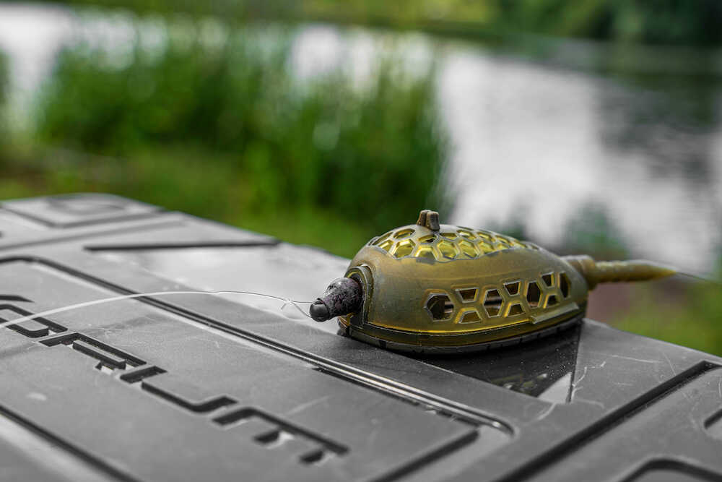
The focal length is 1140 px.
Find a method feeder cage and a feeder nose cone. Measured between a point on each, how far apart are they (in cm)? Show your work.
Method feeder cage: pixel (463, 287), depth ≈ 21.8 cm
Feeder nose cone: pixel (338, 300), depth ≈ 22.3 cm
Gap across the image ≈ 2.4 cm
Depth gap = 22.3 − 21.8 = 0.5 cm
Straight-line distance = √(gap across the image² + depth gap²) = √(2.4² + 0.5²) = 2.5 cm
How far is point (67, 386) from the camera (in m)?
0.200
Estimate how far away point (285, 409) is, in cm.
19.6
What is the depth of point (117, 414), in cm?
19.2
